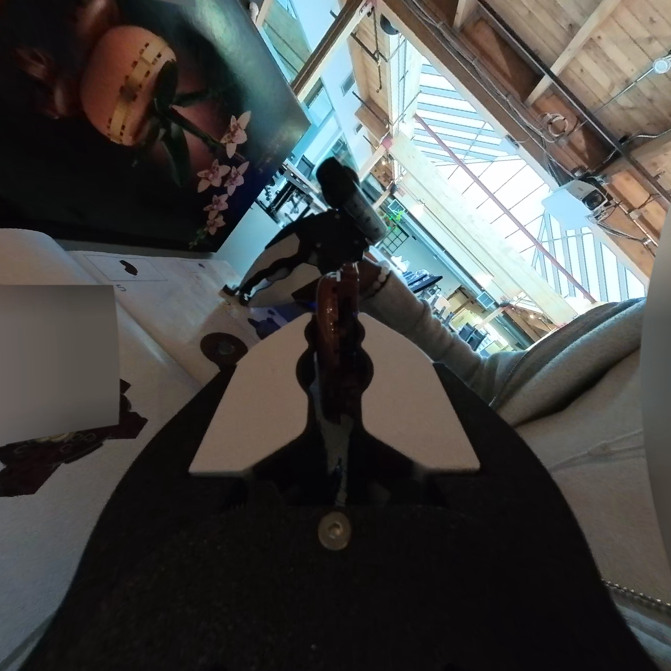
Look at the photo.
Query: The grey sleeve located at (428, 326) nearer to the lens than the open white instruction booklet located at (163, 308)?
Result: no
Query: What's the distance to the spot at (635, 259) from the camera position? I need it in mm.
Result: The depth is 3512 mm.
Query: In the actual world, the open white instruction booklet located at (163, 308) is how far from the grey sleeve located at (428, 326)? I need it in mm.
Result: roughly 322 mm
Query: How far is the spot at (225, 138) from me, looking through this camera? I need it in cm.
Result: 23.5 cm or so.
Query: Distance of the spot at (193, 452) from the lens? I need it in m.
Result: The spot at (193, 452) sits about 0.068 m away.
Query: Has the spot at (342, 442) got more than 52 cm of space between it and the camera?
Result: no
